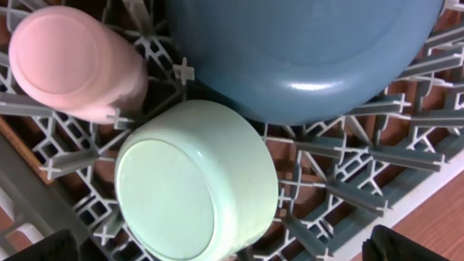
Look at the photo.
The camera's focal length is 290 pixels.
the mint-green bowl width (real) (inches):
4.2
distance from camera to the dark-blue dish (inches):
7.3
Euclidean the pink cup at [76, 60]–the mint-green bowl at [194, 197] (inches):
4.0
